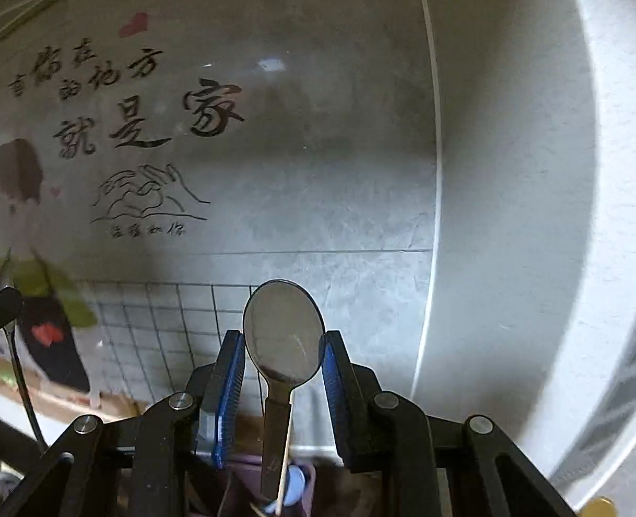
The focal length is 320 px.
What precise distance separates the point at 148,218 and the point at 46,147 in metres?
0.18

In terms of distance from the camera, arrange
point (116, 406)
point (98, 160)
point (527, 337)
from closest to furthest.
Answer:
1. point (527, 337)
2. point (98, 160)
3. point (116, 406)

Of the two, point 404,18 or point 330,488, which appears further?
point 330,488

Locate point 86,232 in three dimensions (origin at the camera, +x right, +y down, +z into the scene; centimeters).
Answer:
(-26.3, -3.1, 29.8)

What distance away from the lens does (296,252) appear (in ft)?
0.99

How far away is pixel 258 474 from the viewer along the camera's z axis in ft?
0.99

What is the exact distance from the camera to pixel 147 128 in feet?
0.86

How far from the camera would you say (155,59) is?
0.780 feet

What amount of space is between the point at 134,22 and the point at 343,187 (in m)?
0.28

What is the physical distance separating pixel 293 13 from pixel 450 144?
0.592 ft

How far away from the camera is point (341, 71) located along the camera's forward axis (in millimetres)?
246

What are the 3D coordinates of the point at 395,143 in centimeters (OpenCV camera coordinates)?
(7.0, -10.1, 26.7)

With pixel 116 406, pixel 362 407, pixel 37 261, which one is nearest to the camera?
pixel 362 407

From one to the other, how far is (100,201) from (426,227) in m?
0.34

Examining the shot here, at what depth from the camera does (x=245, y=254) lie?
304 millimetres

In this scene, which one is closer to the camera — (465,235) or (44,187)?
(465,235)

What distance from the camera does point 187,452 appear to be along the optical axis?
0.06 metres

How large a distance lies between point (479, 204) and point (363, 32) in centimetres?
17.8

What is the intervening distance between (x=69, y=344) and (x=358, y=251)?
0.43 m

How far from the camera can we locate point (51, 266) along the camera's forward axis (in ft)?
1.03

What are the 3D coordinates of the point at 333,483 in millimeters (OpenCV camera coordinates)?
(30, 309, 365)

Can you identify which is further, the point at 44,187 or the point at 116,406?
the point at 116,406

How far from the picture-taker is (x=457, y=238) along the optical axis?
250 mm
